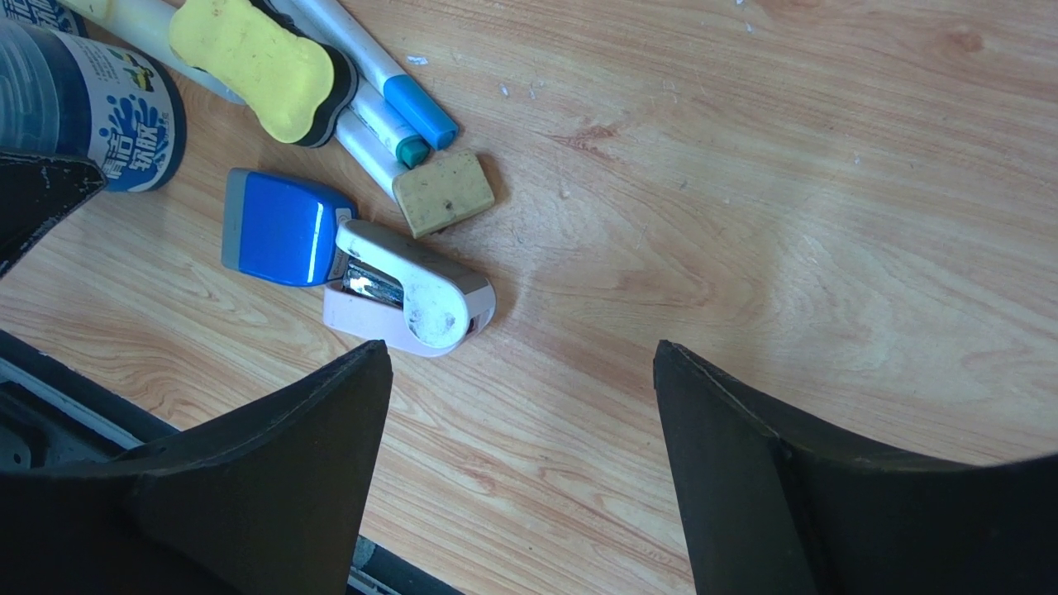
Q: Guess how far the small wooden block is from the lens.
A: 18.9 cm
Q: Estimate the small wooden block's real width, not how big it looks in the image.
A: 3.2 cm
